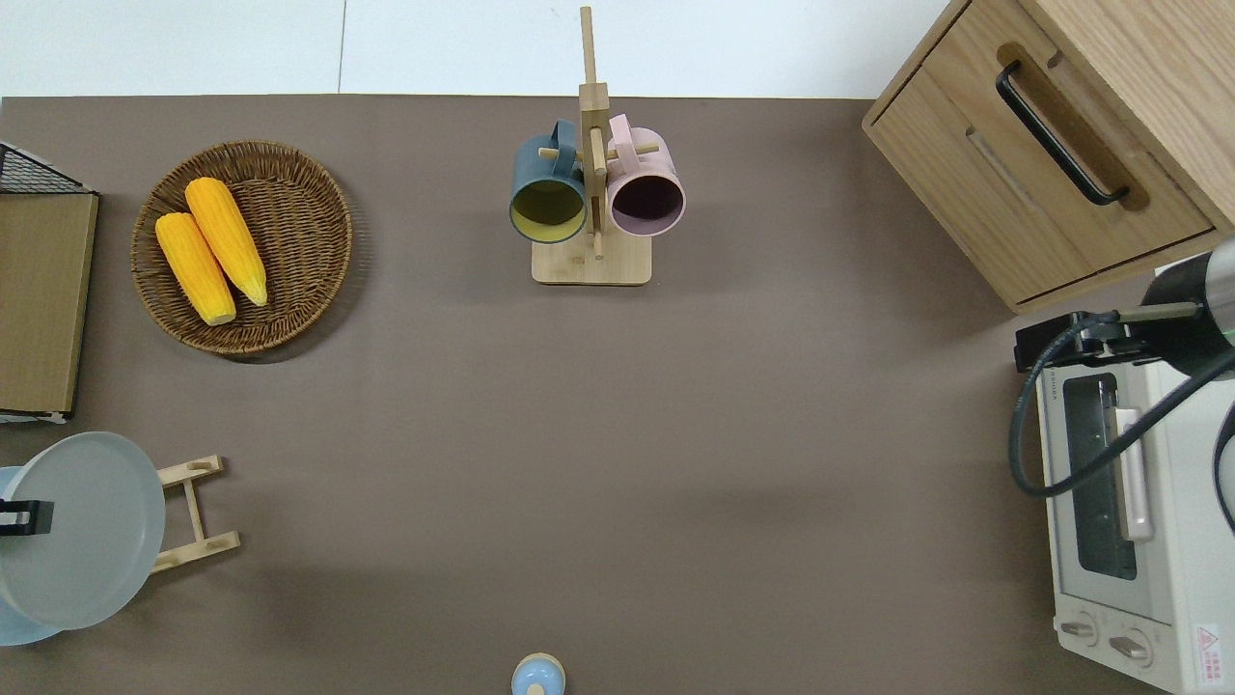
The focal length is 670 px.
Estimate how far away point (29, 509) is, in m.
0.530
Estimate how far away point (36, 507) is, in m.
0.532
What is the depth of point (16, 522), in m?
0.524
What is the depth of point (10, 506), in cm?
56.0
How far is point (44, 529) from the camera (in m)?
0.607
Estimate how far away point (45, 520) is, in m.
0.600
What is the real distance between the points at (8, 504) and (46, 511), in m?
0.057
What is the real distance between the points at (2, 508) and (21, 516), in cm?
4.7
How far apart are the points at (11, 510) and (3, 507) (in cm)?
2.1
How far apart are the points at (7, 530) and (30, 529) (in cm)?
5.4
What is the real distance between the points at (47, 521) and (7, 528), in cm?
4.6
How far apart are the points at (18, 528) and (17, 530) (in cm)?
0.2
